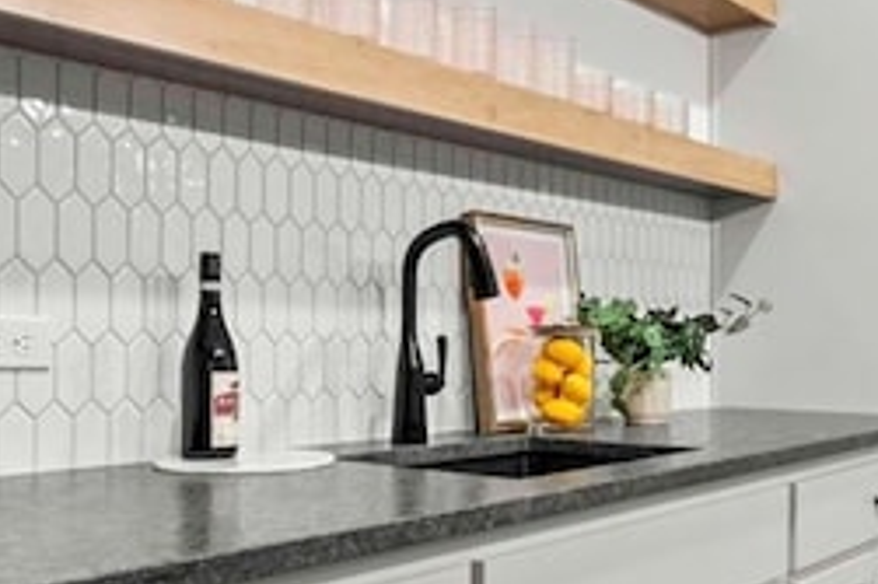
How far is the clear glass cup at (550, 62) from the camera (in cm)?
222.5
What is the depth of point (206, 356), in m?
1.670
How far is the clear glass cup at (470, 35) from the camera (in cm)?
203.5
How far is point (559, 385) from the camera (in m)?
2.174
